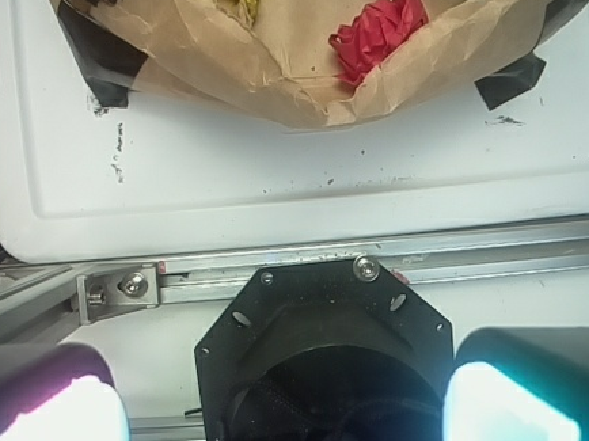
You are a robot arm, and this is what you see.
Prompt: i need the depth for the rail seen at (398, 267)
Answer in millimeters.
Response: 270 mm

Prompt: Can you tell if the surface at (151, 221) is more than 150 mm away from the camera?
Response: yep

